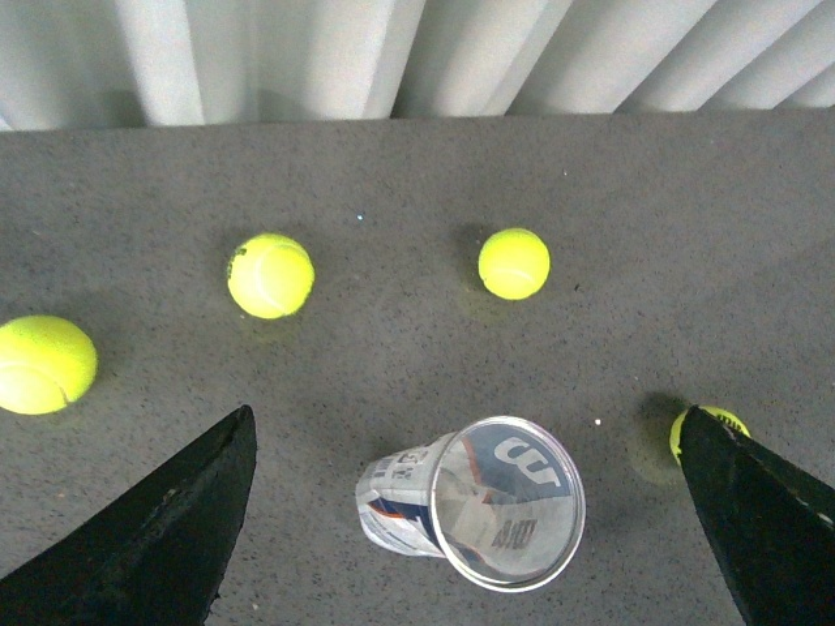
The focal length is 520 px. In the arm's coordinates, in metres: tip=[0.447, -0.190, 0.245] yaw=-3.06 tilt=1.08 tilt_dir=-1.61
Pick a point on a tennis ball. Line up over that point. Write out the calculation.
Tennis ball: pixel (47, 355)
Going straight down, the gripper lands at: (318, 574)
Error right in the image ~ -0.192 m
Error up in the image ~ 0.115 m
Image right, in the arm's axes = (cos(yaw), sin(yaw)) = (cos(-3.06), sin(-3.06)) = (-0.997, -0.082)
Image up, in the arm's axes = (-sin(yaw), cos(yaw)) = (0.082, -0.997)
Move = error right * image right + error up * image up = -0.192 * (-0.997, -0.082) + 0.115 * (0.082, -0.997) = (0.201, -0.099) m
New position = tip + move = (0.447, -0.190) + (0.201, -0.099) = (0.648, -0.289) m
Length of the move = sqrt(0.201**2 + (-0.099)**2) = 0.224 m
Lined up already (within 0.02 m)? 0.224 >= 0.02, so no
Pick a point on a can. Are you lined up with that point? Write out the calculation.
Can: pixel (505, 534)
Going straight down, the gripper lands at: (318, 574)
Error right in the image ~ 0.069 m
Error up in the image ~ 0.004 m
Image right, in the arm's axes = (cos(yaw), sin(yaw)) = (cos(-3.06), sin(-3.06)) = (-0.997, -0.082)
Image up, in the arm's axes = (-sin(yaw), cos(yaw)) = (0.082, -0.997)
Move = error right * image right + error up * image up = 0.069 * (-0.997, -0.082) + 0.004 * (0.082, -0.997) = (-0.068, -0.010) m
New position = tip + move = (0.447, -0.190) + (-0.068, -0.010) = (0.379, -0.200) m
Length of the move = sqrt((-0.068)**2 + (-0.010)**2) = 0.069 m
Lined up (within 0.02 m)? 0.069 >= 0.02, so no
